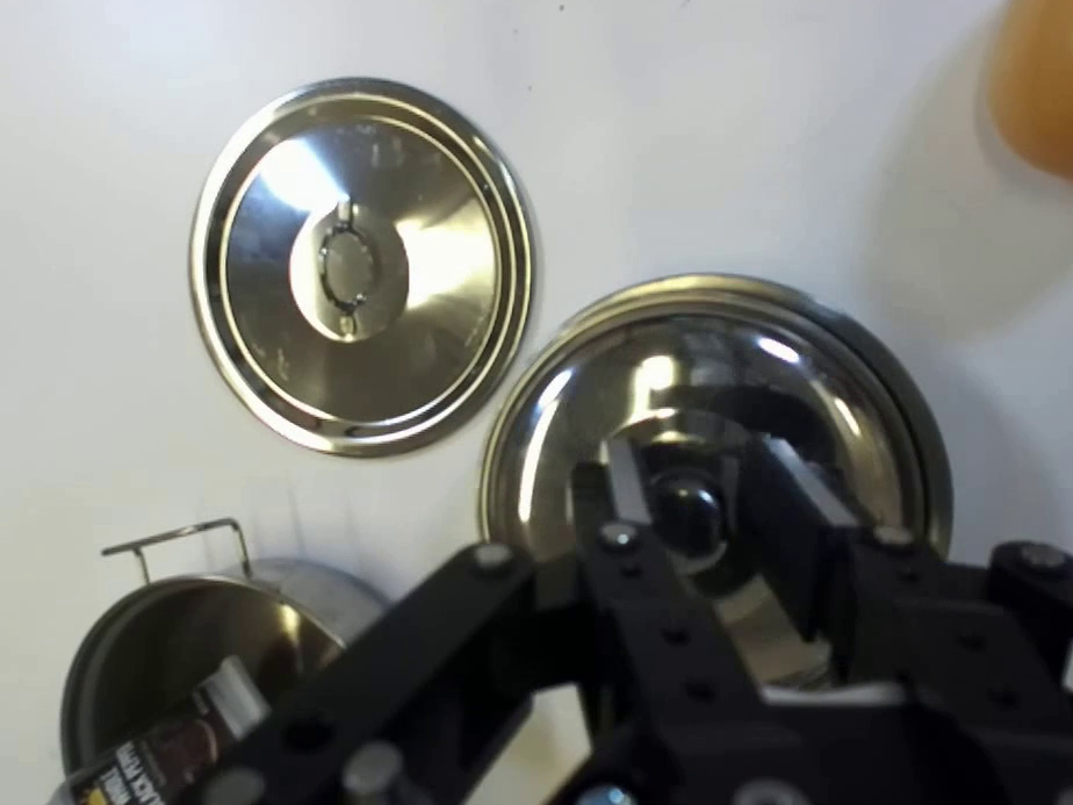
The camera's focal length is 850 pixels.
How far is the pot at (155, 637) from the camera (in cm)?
21.8
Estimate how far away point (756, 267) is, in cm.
20.3
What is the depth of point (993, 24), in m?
0.183
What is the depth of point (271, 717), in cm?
9.3
